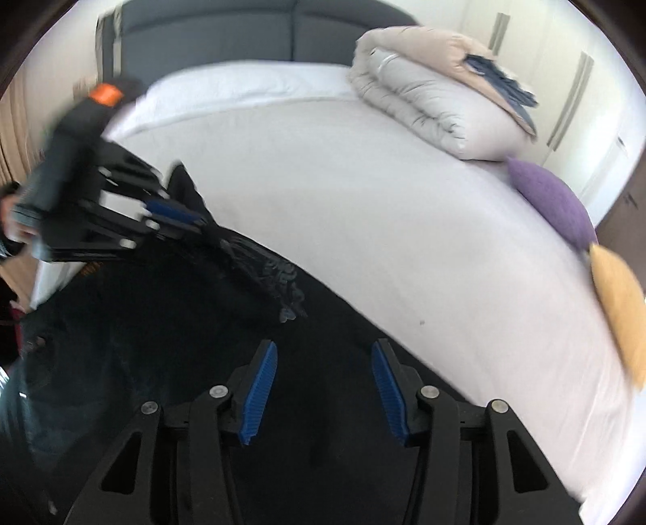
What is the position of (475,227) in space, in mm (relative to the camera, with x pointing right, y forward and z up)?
(268, 373, 95)

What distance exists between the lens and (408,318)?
251mm

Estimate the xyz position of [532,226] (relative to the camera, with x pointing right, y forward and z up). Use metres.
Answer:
(0.514, 0.441, 0.137)

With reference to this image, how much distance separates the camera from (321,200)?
0.340m

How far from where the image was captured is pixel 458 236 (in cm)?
34.7

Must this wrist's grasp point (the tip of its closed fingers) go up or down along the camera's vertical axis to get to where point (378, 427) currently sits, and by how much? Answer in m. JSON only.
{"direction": "down", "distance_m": 0.073}

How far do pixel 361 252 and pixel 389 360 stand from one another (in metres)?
0.209

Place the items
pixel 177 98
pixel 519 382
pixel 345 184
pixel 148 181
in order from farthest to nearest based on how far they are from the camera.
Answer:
pixel 177 98
pixel 345 184
pixel 519 382
pixel 148 181

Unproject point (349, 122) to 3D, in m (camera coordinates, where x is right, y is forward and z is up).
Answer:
(0.068, 0.572, 0.431)

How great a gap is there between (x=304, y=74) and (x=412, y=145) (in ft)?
1.534

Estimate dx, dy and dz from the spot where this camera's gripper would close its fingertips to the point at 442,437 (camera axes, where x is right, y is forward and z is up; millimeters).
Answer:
(33, -73, -9)

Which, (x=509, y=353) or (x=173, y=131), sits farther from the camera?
(x=173, y=131)

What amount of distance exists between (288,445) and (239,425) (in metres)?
0.101

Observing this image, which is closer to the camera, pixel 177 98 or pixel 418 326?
pixel 418 326

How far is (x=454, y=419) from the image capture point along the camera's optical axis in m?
0.063

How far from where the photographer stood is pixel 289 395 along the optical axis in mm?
165

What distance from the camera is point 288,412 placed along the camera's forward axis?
158mm

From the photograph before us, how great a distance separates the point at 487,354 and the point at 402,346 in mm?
115

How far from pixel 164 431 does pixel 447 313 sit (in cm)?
28.2

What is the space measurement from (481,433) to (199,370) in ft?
0.591

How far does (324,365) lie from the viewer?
182 mm

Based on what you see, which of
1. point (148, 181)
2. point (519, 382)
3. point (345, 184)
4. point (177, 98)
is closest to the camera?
point (148, 181)

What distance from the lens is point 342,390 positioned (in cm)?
17.3

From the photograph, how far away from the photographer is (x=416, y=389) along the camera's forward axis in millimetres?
83

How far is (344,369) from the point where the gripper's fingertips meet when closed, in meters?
0.063

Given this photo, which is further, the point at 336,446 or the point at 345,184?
the point at 345,184

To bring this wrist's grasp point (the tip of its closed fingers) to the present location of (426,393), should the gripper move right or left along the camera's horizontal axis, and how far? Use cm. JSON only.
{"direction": "right", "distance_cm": 3.5}
